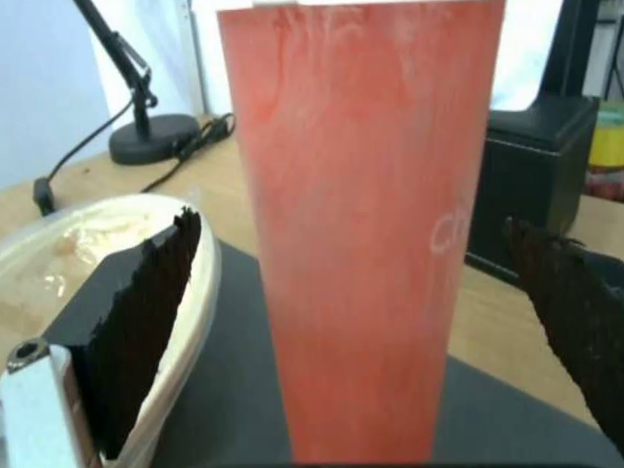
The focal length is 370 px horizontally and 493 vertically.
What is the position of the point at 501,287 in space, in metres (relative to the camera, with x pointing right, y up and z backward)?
(0.155, -0.033, -0.292)

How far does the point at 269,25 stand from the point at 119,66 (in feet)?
2.07

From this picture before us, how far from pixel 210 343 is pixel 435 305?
0.654 feet

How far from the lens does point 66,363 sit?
0.233ft

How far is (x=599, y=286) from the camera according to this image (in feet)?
0.28

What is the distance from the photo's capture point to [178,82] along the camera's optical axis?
0.77m

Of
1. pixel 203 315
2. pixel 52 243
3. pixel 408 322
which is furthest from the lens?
pixel 52 243

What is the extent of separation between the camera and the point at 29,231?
24.8cm

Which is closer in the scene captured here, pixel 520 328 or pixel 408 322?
pixel 408 322

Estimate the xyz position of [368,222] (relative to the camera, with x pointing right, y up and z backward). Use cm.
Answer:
(1.3, 0.2, -8.6)

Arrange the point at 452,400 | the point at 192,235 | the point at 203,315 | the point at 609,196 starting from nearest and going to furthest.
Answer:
the point at 192,235
the point at 203,315
the point at 452,400
the point at 609,196

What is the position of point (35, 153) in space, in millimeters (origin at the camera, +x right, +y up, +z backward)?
(-671, 148, -894)

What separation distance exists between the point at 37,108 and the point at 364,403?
105.5 centimetres

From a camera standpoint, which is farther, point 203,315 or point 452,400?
point 452,400

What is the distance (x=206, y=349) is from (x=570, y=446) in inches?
8.81

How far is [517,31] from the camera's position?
305 millimetres

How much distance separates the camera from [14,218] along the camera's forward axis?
0.44m

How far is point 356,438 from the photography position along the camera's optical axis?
122mm

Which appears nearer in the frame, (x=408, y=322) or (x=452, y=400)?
(x=408, y=322)

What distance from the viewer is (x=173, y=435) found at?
213mm

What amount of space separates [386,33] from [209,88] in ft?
2.56

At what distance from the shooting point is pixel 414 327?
0.10 metres

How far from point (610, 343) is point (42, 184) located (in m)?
0.55
